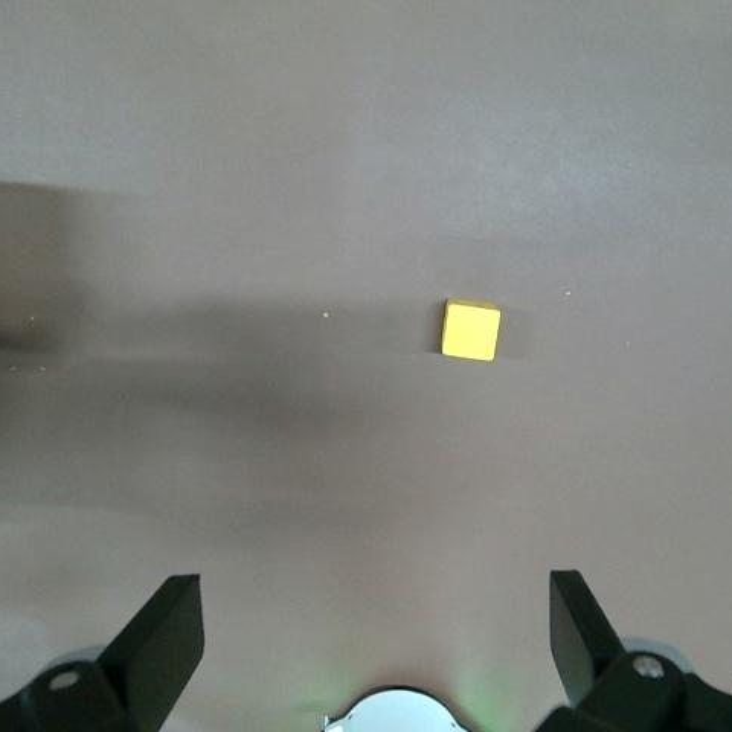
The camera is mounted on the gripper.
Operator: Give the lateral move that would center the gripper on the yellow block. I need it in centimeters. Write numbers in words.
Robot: Seven centimetres right.
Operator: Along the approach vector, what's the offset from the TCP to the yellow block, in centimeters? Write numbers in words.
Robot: Forty-one centimetres.
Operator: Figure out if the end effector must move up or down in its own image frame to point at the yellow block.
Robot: Up.
